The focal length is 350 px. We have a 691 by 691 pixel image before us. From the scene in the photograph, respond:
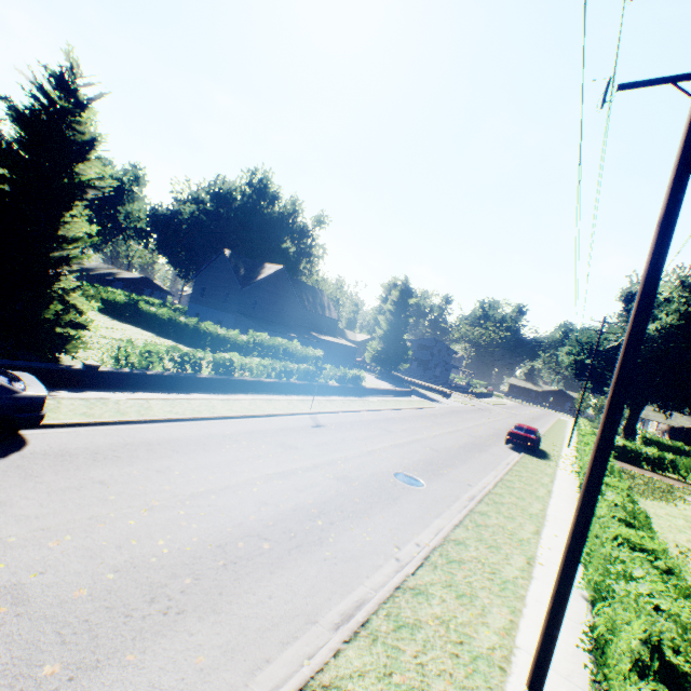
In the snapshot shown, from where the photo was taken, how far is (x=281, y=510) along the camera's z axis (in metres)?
8.04

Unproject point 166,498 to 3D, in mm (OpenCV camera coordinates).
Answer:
(-3776, 3228, 7301)

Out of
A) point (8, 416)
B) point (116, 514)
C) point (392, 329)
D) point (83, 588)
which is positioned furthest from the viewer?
point (392, 329)

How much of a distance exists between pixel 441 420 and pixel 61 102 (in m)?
27.1

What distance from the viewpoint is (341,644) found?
4.84m

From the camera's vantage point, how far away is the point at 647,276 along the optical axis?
4.79m

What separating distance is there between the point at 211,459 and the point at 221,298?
3643 cm

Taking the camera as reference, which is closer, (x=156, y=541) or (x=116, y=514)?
(x=156, y=541)

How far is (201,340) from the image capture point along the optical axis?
104 ft

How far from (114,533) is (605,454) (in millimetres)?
7798

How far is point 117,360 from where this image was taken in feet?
46.8

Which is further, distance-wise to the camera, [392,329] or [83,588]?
[392,329]

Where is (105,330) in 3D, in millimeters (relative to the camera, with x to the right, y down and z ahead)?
(-18567, -1127, 26703)

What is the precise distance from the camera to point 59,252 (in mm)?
12195

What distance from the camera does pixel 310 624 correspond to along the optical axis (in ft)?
16.9

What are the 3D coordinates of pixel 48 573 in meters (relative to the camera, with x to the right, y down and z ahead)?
(-4.14, 3.18, 4.81)

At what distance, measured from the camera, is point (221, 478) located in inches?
344

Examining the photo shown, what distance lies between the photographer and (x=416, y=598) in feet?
20.2

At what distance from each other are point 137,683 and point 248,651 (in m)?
1.27

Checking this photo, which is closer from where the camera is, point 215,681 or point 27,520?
point 215,681

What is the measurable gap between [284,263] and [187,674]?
2138 inches

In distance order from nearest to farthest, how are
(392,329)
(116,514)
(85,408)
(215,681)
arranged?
(215,681) < (116,514) < (85,408) < (392,329)

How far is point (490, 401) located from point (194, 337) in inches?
2131
